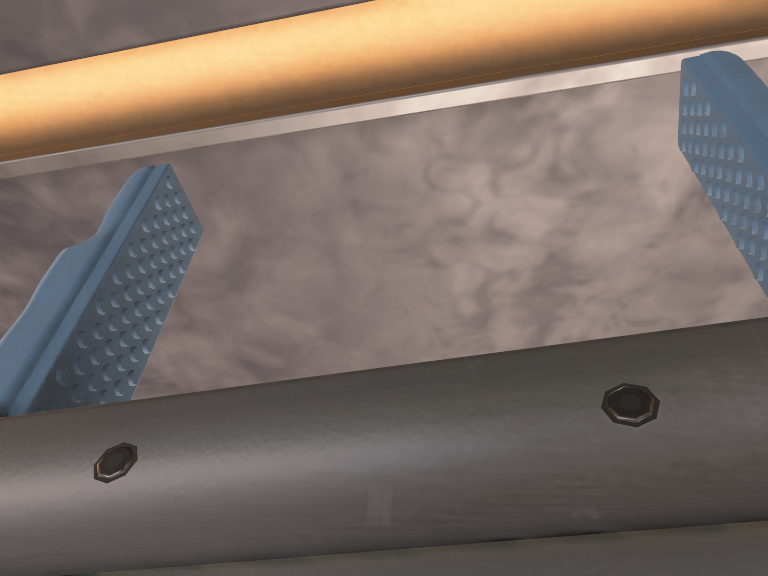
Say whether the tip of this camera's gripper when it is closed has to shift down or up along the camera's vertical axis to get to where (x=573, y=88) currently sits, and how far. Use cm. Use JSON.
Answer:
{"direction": "up", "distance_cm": 7.1}

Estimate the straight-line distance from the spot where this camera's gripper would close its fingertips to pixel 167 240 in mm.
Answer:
58

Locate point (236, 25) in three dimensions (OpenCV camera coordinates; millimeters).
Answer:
(-76, -136, 347)

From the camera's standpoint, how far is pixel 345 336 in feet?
1.675

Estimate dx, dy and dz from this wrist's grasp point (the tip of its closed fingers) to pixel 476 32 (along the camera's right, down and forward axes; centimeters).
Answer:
(4.1, -10.3, 19.8)

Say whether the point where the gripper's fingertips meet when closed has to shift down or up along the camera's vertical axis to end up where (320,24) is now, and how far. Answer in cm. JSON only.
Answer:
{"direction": "up", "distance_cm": 10.9}

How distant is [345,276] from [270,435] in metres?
0.399

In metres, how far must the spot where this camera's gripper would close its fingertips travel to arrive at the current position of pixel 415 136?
0.236

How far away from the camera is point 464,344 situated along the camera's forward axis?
0.505 metres

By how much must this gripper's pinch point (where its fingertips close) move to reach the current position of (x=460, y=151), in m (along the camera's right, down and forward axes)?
(0.037, -0.048, 0.233)

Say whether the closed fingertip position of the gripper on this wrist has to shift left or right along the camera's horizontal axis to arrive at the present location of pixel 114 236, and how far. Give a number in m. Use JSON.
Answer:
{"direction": "left", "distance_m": 0.061}

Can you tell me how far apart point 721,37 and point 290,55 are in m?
0.218

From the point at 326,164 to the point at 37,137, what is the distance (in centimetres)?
18.7

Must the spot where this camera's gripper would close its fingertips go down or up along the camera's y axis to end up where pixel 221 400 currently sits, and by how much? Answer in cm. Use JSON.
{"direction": "down", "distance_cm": 4.2}

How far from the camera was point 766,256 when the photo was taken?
104 mm

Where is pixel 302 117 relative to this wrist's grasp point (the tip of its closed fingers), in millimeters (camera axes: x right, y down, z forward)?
(-52, -63, 215)

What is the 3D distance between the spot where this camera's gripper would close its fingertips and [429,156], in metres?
0.243

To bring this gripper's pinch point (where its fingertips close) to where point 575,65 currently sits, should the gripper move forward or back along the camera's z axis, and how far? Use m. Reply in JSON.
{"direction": "forward", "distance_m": 0.182}

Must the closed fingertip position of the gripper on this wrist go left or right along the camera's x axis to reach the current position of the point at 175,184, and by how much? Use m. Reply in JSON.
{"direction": "left", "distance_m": 0.055}

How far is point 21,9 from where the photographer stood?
0.351 metres
